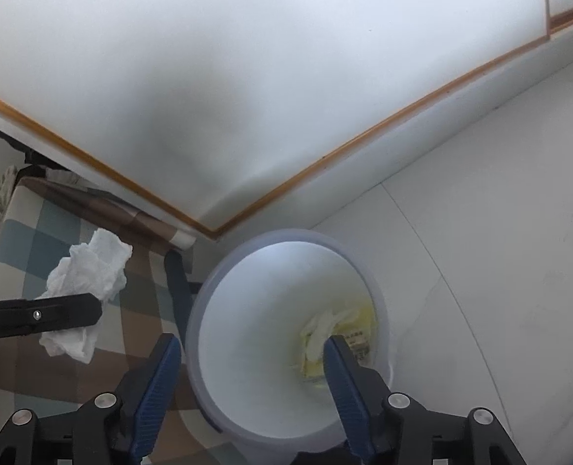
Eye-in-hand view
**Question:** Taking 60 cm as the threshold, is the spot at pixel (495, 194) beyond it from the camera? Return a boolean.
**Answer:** False

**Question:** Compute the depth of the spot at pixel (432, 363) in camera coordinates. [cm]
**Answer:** Around 37.0 cm.

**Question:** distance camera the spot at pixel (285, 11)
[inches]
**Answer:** Around 9.7 in.

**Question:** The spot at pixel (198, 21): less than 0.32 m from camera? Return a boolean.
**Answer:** True

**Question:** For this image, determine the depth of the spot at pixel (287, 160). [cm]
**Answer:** Around 41.6 cm.

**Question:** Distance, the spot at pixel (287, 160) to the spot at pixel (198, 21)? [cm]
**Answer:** Around 22.7 cm.

